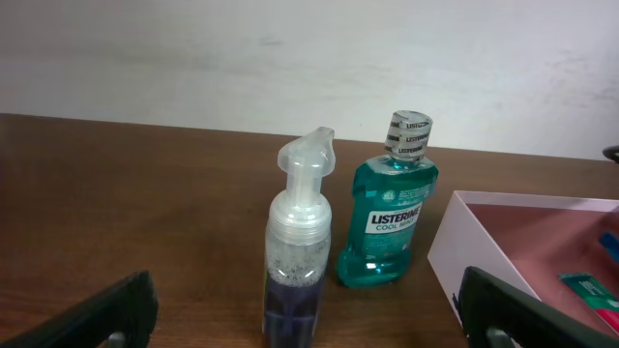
Relative to the camera, the teal mouthwash bottle near (x=397, y=175) sits at a depth of 246 millimetres.
The box near (x=525, y=236) is located 343 millimetres from the end effector's fingertips.
To reach the teal mouthwash bottle near (x=397, y=175), the hand has to go right.
